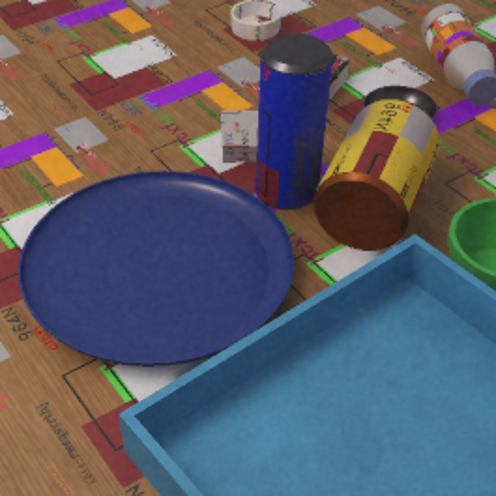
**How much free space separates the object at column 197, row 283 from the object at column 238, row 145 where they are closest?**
4.0 centimeters

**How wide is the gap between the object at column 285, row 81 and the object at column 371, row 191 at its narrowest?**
0.9 centimeters

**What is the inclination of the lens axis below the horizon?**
43 degrees

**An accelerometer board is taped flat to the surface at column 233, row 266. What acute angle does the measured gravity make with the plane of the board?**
90 degrees

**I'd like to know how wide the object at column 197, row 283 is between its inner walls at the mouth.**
20.5 centimeters

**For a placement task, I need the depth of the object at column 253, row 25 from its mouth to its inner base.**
1.6 centimeters

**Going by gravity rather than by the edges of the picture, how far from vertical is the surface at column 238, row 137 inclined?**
89 degrees

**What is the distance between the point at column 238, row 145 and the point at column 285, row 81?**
13.0 centimeters

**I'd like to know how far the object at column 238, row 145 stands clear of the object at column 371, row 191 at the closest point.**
6.8 centimeters

